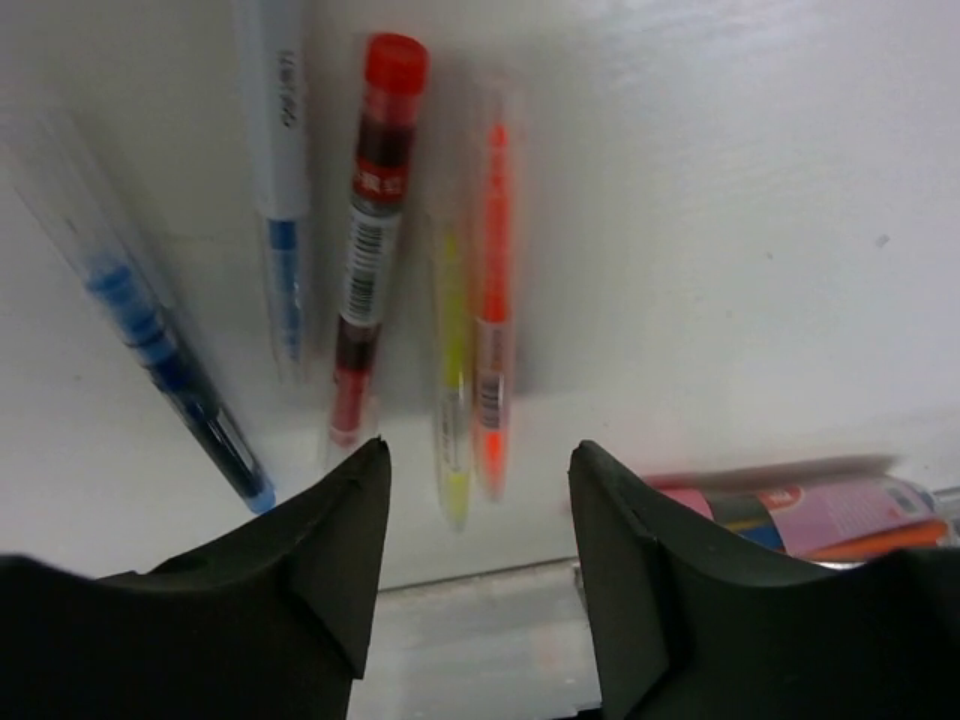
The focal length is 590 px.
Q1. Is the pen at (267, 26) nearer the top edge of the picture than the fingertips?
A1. yes

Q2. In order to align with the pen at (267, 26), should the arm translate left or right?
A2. left

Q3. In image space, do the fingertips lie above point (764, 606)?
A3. yes

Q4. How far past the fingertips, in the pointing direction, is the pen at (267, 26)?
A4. ~10 millimetres

